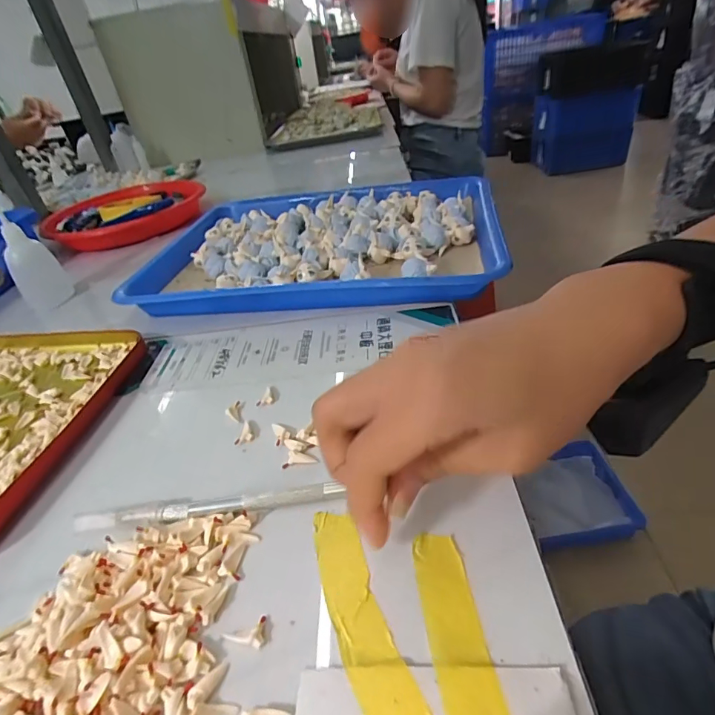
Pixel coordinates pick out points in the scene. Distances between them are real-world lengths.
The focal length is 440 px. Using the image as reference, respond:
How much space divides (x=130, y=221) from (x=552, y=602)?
594 mm

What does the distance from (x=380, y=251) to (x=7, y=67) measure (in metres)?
1.74

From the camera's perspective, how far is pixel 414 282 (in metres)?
0.32

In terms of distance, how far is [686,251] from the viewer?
0.19 m

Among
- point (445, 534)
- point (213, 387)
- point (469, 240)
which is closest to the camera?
point (445, 534)

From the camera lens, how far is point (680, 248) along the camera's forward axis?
0.19 metres

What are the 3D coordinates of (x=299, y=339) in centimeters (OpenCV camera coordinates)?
(-4.4, -1.4, 33.7)

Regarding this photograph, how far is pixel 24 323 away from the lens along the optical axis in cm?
44.9

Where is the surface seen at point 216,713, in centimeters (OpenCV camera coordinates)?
(-4.8, 12.2, 15.1)

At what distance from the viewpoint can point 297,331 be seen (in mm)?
346

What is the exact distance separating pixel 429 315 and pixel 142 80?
1082 mm

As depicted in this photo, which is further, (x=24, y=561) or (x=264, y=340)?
(x=264, y=340)

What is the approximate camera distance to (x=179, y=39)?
0.92m

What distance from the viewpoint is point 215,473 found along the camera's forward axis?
0.24 m

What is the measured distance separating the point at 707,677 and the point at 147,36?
1275 mm

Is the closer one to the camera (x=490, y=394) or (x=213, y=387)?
(x=490, y=394)

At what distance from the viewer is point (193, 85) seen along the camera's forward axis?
1.02 meters

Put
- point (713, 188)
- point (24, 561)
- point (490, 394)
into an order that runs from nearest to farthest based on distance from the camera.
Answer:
1. point (490, 394)
2. point (24, 561)
3. point (713, 188)

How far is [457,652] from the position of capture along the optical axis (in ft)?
0.52

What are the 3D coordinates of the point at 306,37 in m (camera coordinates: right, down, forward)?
(-0.220, -1.383, 1.915)

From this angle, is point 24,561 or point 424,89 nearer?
point 24,561

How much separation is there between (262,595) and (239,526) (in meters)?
0.04

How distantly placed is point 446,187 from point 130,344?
36.8 cm
